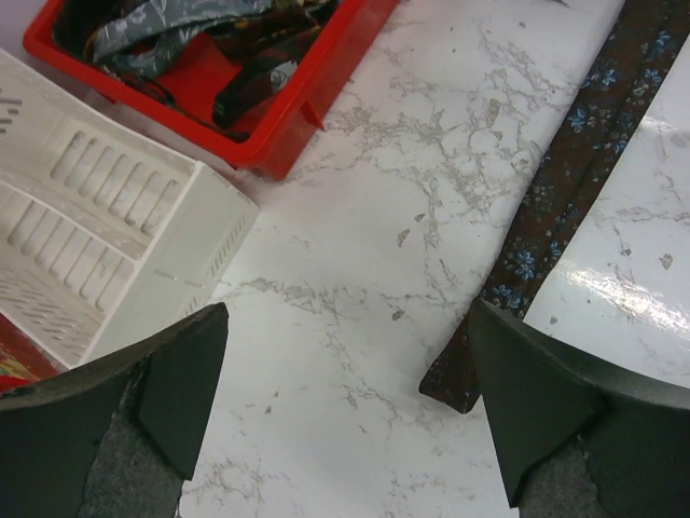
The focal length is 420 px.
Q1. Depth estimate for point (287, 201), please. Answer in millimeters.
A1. About 371 millimeters.

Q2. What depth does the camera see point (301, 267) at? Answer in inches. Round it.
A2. It's roughly 14 inches from the lens.

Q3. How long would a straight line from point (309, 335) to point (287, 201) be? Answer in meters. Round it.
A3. About 0.12 meters apart.

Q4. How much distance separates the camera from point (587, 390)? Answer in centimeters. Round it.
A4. Approximately 8 centimeters.

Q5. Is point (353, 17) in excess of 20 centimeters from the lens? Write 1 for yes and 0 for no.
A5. 1

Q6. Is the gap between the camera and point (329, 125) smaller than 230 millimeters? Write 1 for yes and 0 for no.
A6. 0

